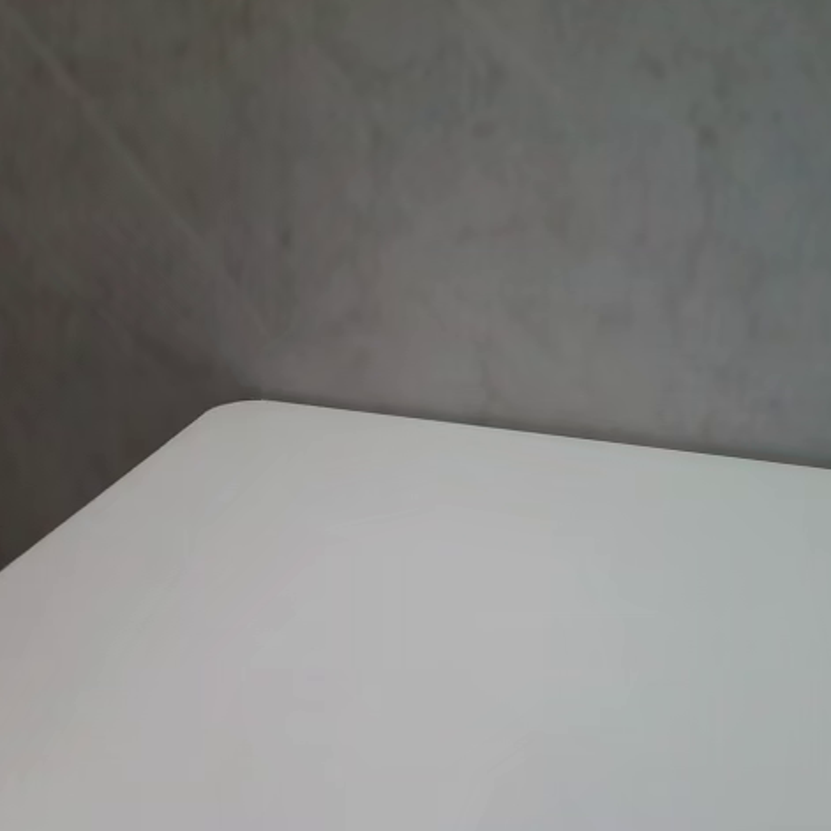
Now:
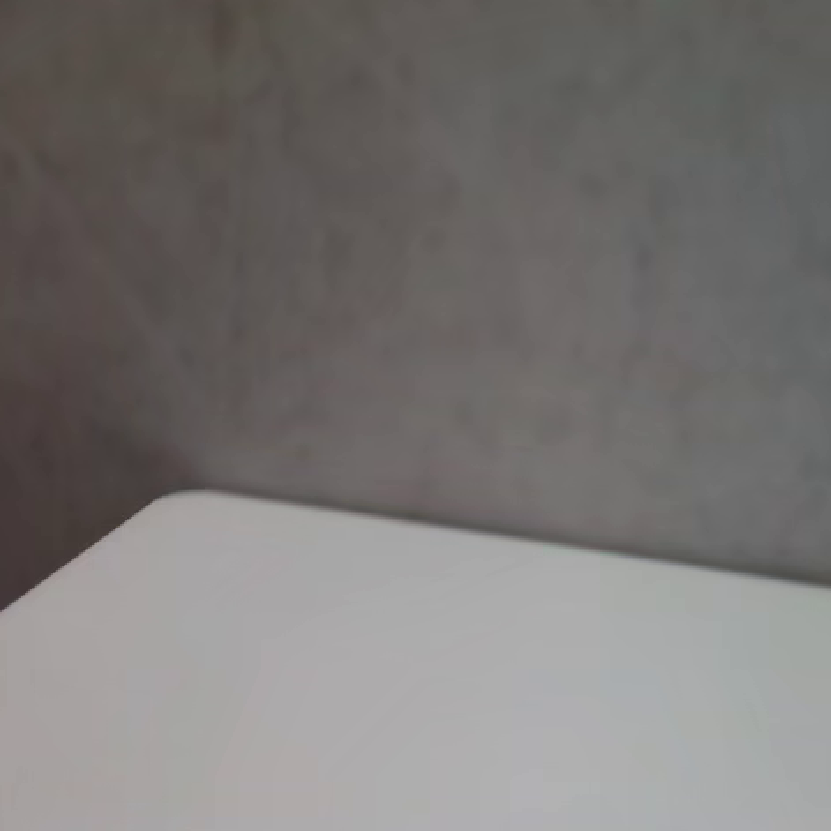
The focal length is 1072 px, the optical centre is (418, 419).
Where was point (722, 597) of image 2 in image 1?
[798, 493]
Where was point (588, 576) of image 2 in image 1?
[656, 476]
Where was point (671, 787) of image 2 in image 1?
[754, 689]
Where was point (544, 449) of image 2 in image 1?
[607, 346]
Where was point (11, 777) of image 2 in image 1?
[81, 690]
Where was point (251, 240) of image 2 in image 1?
[295, 137]
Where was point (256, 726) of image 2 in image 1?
[324, 634]
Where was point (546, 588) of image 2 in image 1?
[613, 489]
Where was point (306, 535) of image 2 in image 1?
[363, 442]
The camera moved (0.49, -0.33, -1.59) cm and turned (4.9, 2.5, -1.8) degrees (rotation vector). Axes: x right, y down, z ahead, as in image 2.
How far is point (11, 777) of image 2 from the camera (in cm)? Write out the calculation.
In image 1: (81, 690)
Lens distortion: small
Corrected for the turn = (81, 690) rotated by (-4.9, -2.5, 1.8) degrees = (9, 783)
Shift in y = 783 - 777 = 6 px, too small to triangulate
Depth: about 31.4 cm
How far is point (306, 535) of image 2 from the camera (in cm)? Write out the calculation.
In image 1: (363, 442)
Lens distortion: small
Corrected for the turn = (363, 442) rotated by (-4.9, -2.5, 1.8) degrees = (313, 532)
Shift in x = 313 - 306 = 7 px, too small to triangulate
Depth: about 50.9 cm
